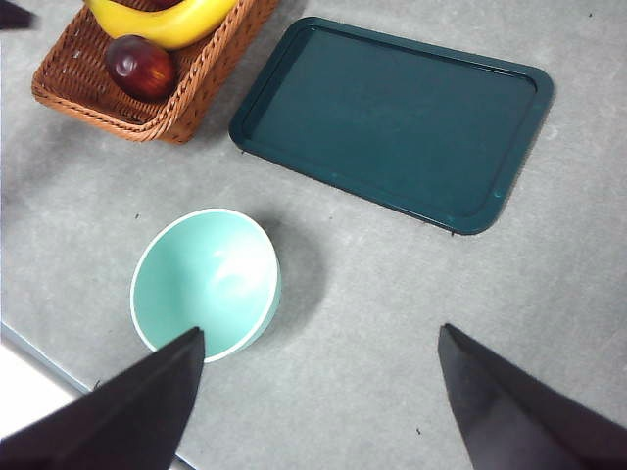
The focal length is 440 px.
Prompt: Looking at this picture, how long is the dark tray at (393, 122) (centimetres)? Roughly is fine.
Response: 27 cm.

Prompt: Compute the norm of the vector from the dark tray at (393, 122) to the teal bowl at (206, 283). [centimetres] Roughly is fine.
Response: 22 cm.

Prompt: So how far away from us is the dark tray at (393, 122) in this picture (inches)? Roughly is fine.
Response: 16 in.

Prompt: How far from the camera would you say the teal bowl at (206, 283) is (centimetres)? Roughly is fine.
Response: 39 cm.

